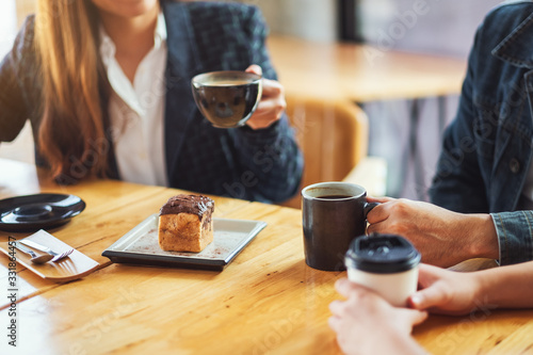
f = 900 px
Query: Order the chocolate drizzled pastry at (186, 223) and the denim jacket sleeve at (462, 154) by distance to the camera: which is closest?
A) the chocolate drizzled pastry
B) the denim jacket sleeve
Result: A
Query: If you measured straight from the fork at (48, 249) to point (488, 29) with a ruler, what would you get? A rough figure will do.
Result: 3 feet.
Query: The chocolate drizzled pastry at (186, 223) and the denim jacket sleeve at (462, 154): distance?
A) 4 feet
B) 1 foot
C) 2 feet
Result: C
Query: need distance point (513, 291) to point (21, 183)
A) 3 feet
B) 1 foot
C) 6 feet
D) 2 feet
Result: A
